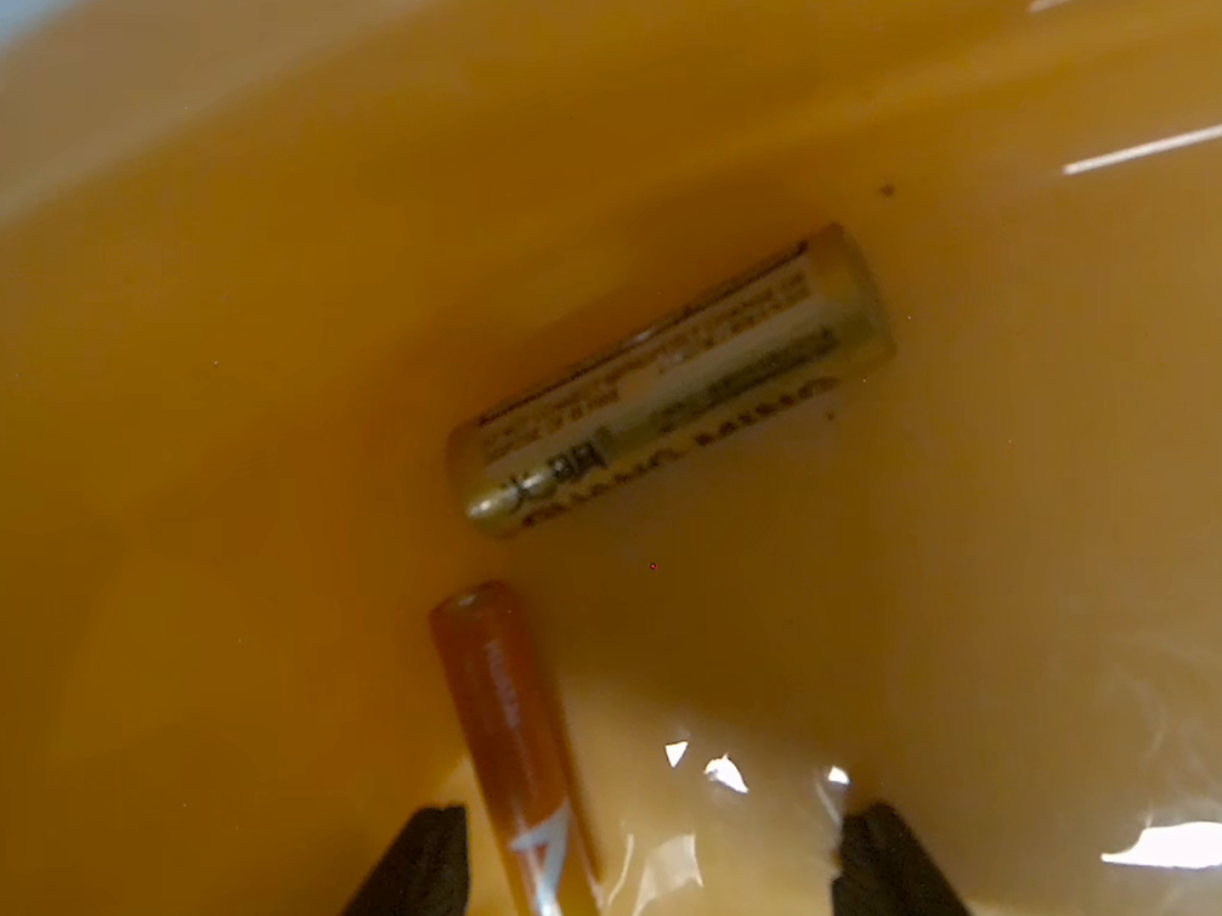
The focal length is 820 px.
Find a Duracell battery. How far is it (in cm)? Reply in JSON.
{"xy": [501, 697], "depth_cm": 9.9}
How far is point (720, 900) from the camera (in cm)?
10.4
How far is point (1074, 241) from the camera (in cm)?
7.9
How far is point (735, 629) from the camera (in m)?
0.10
